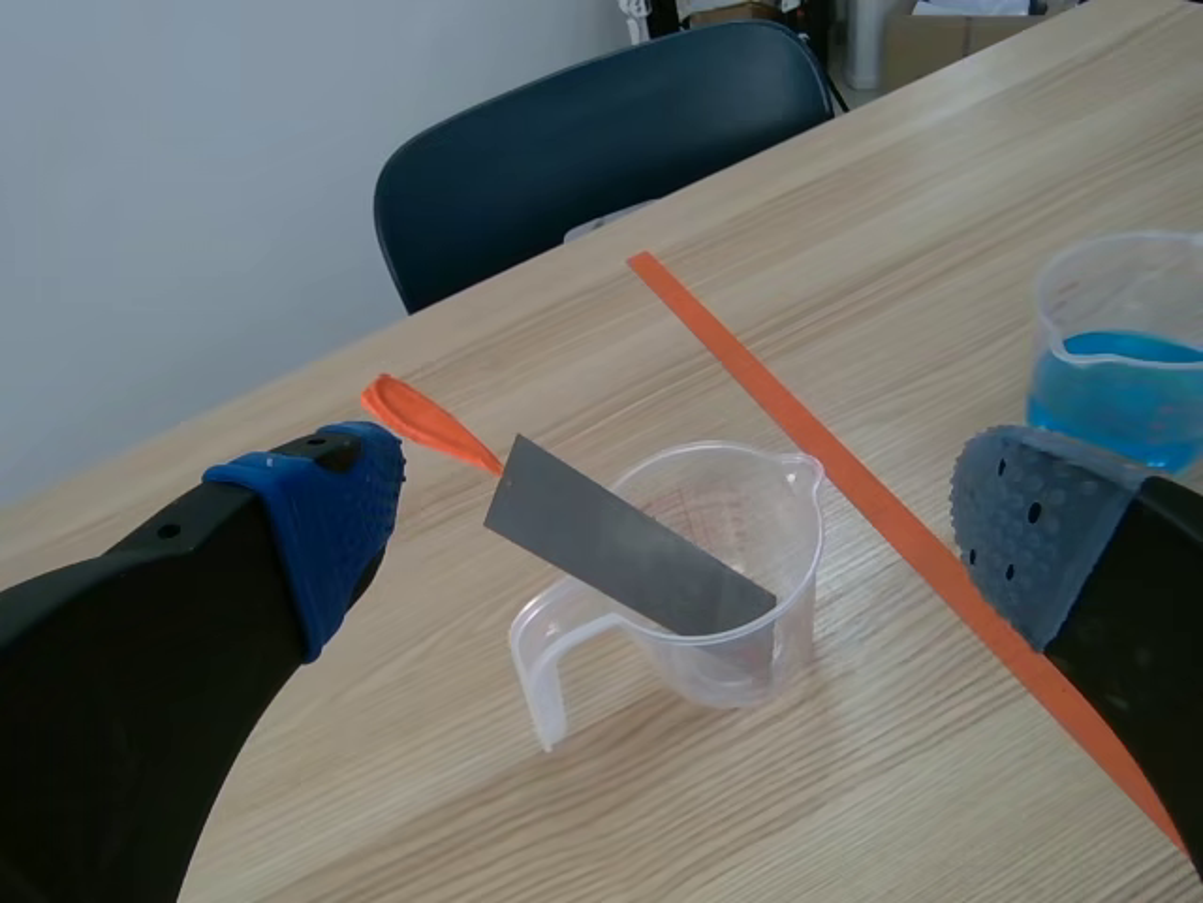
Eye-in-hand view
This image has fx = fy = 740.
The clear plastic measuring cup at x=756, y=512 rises 3.4 in from the table.
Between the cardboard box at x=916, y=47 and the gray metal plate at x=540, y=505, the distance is 97.9 in.
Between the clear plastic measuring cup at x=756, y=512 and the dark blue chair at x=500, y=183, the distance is 19.4 in.
